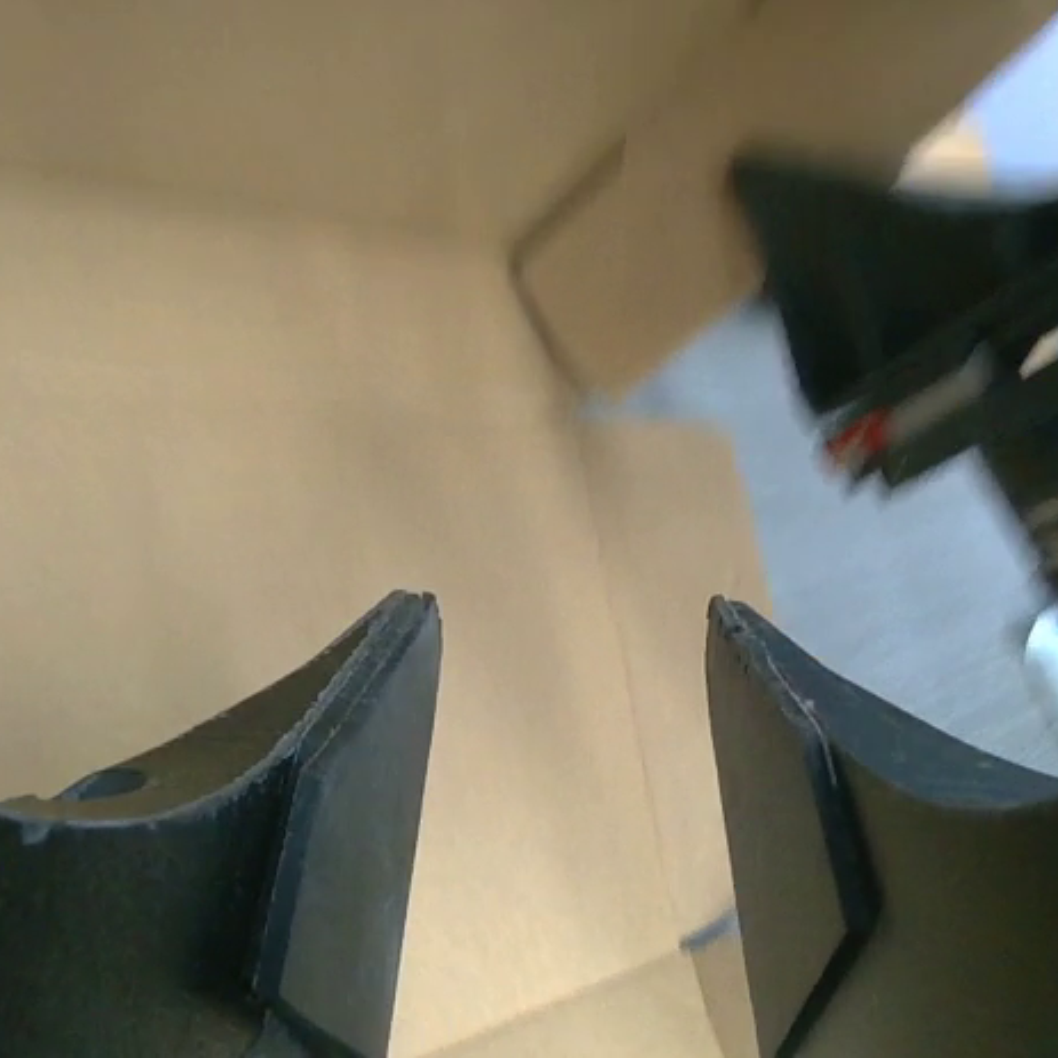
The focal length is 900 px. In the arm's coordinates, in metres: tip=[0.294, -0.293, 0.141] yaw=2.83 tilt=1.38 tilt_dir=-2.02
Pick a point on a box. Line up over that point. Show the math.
Box: pixel (257, 263)
Where the gripper would land: (315, 746)
Offset right in the picture ≈ -0.039 m
Offset up in the picture ≈ 0.139 m
Picture right, in the arm's axes = (cos(yaw), sin(yaw)) = (cos(2.83), sin(2.83)) = (-0.952, 0.307)
Picture up, in the arm's axes = (-sin(yaw), cos(yaw)) = (-0.307, -0.952)
Move = offset right × picture right + offset up × picture up = -0.039 × (-0.952, 0.307) + 0.139 × (-0.307, -0.952) = (-0.006, -0.144) m
New position = tip + move = (0.294, -0.293) + (-0.006, -0.144) = (0.288, -0.437) m
Distance to move = √((-0.006)² + (-0.144)²) = 0.144 m
Lined up before moving (within 0.02 m)? 0.144 ≥ 0.02, so no
